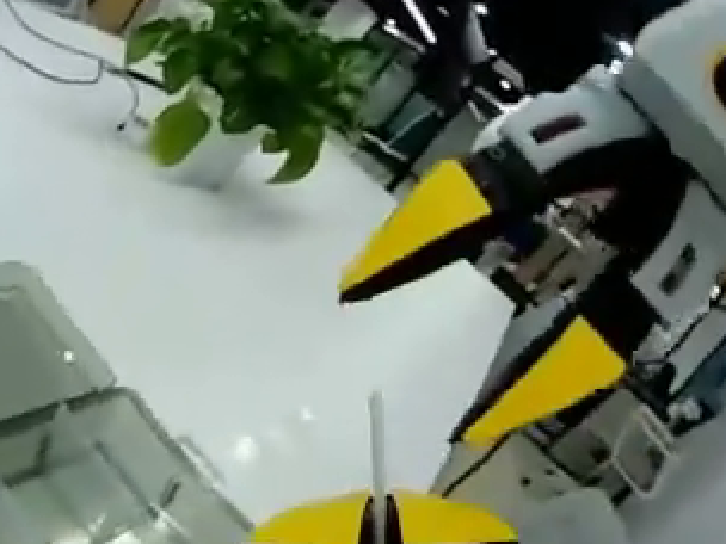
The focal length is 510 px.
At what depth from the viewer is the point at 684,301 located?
134mm

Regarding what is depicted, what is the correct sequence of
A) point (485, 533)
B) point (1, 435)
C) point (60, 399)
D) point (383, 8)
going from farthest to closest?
point (383, 8) → point (60, 399) → point (1, 435) → point (485, 533)

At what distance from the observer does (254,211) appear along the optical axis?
0.76 m

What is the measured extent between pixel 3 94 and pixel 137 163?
210 mm

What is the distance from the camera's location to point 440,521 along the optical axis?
8.9 centimetres

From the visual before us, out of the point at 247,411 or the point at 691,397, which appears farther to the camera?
the point at 691,397

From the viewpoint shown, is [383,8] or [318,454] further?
[383,8]

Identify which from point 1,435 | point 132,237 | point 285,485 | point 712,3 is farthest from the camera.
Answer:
point 132,237

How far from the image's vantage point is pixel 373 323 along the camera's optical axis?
71.5 centimetres

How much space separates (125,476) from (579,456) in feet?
9.72

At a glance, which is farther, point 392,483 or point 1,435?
point 392,483

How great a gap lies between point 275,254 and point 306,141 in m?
0.16

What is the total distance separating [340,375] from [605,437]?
2.62m

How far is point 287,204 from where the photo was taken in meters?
0.91

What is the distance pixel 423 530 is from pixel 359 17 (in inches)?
229.77

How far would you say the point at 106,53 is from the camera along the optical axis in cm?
90.2

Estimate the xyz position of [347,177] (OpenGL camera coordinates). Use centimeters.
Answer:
(-4.9, 29.2, -154.3)

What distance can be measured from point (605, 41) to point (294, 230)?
430.0 cm

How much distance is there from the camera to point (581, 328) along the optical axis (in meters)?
0.12

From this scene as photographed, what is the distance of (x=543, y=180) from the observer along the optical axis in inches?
5.67

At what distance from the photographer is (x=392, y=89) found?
5.17m

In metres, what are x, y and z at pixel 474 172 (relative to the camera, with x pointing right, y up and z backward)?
(0.032, 0.029, -0.142)

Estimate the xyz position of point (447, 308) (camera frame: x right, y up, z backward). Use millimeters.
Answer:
(182, -80, -1073)
